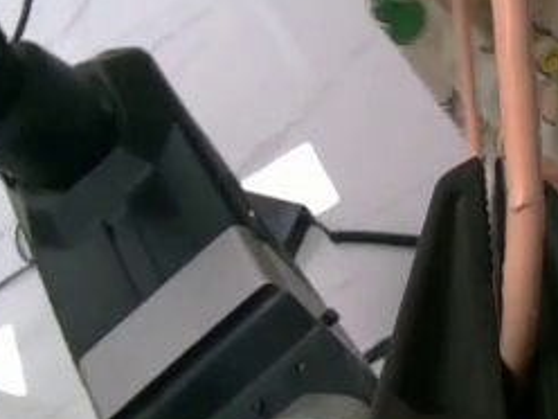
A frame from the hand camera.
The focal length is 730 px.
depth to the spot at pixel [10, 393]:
1.44 metres.
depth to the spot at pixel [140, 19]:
1.79 metres.
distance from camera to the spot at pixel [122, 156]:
0.54 metres.
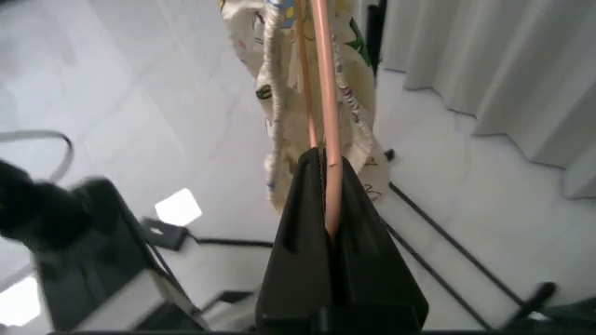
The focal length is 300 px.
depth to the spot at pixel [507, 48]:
1.11 metres.
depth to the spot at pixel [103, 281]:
0.40 metres.
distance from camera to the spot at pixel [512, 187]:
1.19 metres.
